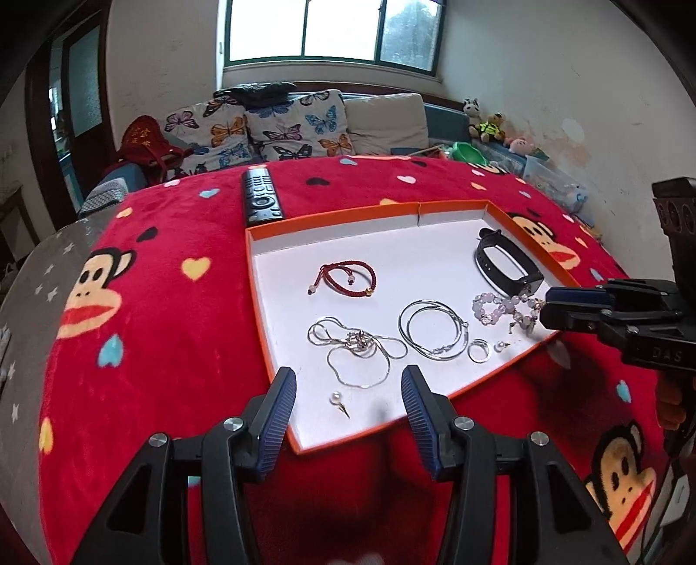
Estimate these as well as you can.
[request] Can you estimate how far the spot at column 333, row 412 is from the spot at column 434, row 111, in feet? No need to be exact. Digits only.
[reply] 7
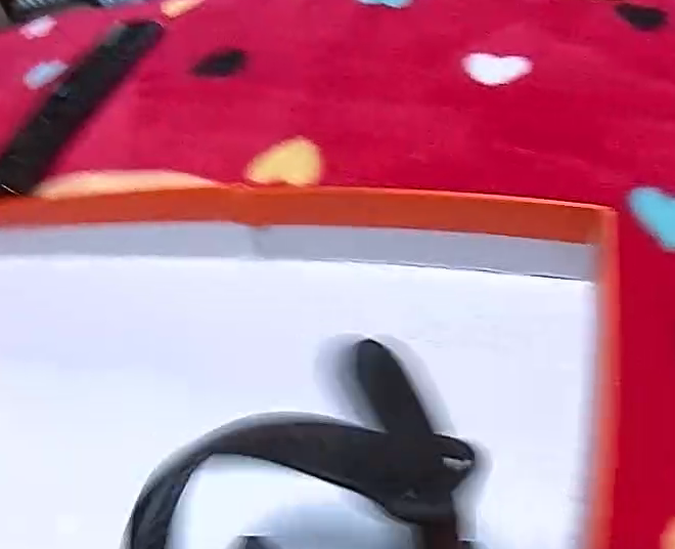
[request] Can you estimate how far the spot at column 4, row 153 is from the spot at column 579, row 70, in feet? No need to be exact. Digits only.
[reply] 1
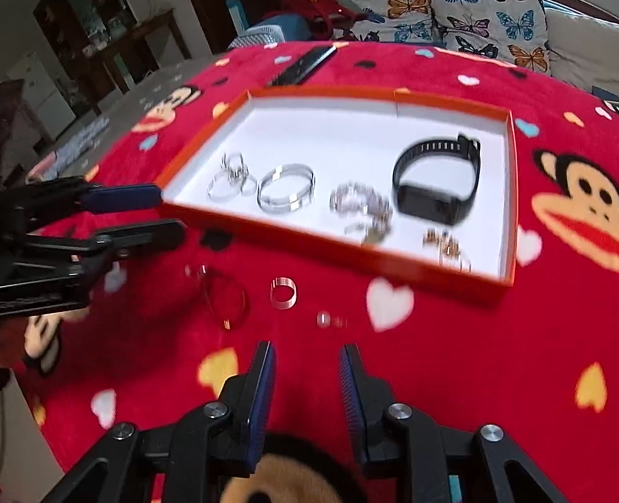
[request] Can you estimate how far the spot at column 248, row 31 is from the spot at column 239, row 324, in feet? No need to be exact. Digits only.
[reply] 5
